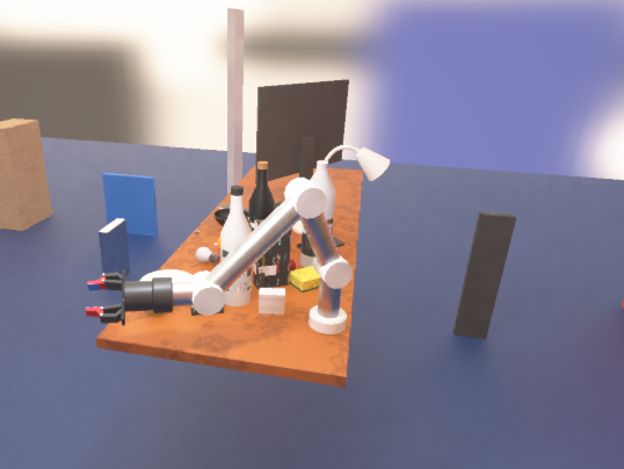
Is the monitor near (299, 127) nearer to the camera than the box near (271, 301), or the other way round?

box

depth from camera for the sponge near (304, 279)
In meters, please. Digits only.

1.31

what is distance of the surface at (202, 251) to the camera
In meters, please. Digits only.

1.41

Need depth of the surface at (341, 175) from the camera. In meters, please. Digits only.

2.45

